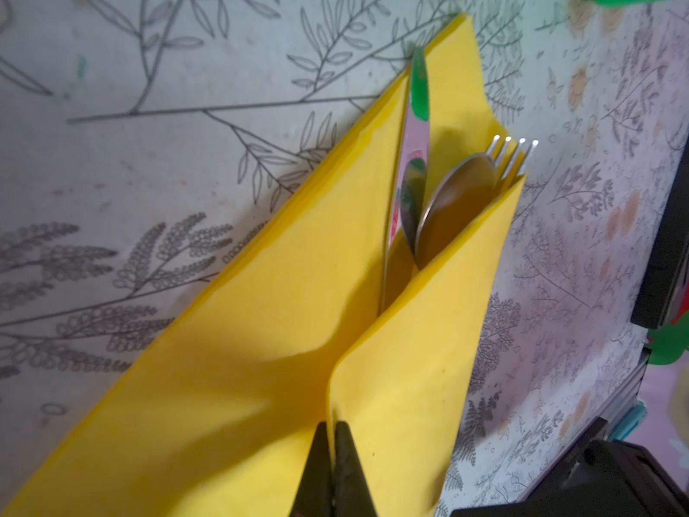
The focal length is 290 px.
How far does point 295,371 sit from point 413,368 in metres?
0.047

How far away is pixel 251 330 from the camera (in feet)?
0.264

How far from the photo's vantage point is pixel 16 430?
0.059 m

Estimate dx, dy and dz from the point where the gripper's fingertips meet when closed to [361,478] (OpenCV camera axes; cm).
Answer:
(0.8, -0.5, -2.4)

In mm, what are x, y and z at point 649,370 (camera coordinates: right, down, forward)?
(519, 178, 506)

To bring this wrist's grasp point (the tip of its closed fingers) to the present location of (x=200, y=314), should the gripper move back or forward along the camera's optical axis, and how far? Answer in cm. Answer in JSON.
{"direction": "back", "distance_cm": 1.8}

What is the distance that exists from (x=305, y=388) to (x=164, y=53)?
0.299 ft

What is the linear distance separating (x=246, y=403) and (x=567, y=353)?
0.953 ft

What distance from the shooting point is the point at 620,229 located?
0.884 feet

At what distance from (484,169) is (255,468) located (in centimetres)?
12.8

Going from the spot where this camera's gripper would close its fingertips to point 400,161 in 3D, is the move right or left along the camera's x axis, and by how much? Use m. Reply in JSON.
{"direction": "right", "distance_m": 0.023}

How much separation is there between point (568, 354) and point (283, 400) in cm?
28.3

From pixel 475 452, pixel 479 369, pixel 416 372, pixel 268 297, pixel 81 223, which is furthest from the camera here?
pixel 475 452

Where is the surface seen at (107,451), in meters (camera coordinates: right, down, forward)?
(-0.058, 0.044, 0.067)

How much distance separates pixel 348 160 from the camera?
0.089m

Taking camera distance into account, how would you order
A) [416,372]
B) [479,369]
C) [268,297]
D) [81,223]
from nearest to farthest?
1. [81,223]
2. [268,297]
3. [416,372]
4. [479,369]

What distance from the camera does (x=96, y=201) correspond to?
2.40 inches

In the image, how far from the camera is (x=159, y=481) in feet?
0.244

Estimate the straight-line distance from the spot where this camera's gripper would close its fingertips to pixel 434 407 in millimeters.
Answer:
55

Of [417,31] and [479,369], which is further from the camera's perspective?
[479,369]

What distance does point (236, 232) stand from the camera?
7.9 cm

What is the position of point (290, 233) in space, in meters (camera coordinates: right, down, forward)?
(-0.016, -0.006, 0.082)

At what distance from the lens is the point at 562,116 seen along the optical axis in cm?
16.8

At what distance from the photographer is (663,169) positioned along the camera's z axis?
305 mm

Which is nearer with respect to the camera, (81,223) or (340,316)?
(81,223)

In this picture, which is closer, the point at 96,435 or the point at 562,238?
the point at 96,435
